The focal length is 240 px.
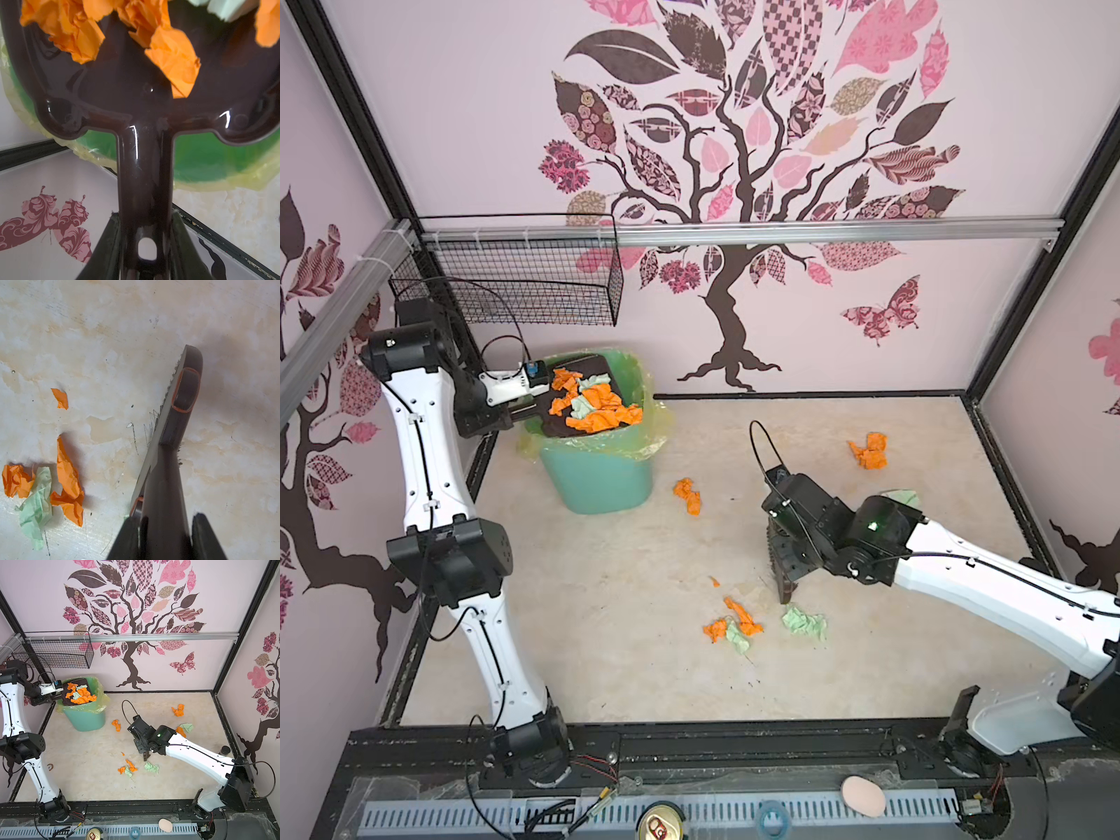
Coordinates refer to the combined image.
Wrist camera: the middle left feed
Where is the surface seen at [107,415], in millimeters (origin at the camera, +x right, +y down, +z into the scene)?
(-36, -7, 281)

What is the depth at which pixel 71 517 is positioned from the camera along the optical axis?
270 mm

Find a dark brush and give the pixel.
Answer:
(180,396)

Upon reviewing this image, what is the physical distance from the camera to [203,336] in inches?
11.01

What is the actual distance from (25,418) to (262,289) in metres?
0.326

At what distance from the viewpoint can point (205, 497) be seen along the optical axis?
10.95 inches

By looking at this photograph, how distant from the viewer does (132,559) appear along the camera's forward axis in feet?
0.231

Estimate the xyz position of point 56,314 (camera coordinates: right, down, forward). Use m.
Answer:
(-0.098, -0.118, 0.282)

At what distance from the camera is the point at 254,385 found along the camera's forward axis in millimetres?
278

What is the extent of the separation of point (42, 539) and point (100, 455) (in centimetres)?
10.0

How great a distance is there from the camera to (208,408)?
0.279 meters

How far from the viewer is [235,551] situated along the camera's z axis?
0.277m

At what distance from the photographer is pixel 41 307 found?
0.926 ft

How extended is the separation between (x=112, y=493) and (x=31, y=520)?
85 mm

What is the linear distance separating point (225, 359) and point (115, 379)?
0.137 metres
